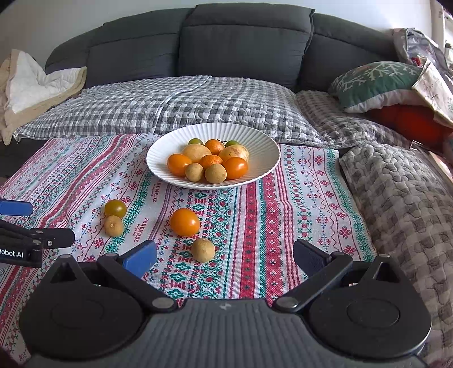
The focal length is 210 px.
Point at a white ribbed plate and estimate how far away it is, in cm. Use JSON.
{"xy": [263, 147], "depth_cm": 35.4}
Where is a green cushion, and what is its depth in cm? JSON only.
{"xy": [374, 82], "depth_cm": 36.5}
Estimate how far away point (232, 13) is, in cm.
70.1
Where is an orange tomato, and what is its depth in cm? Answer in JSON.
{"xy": [185, 222], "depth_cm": 23.7}
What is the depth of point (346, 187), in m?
0.318
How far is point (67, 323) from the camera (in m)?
0.037
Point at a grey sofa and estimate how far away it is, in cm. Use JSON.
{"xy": [240, 42], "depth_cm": 72.5}
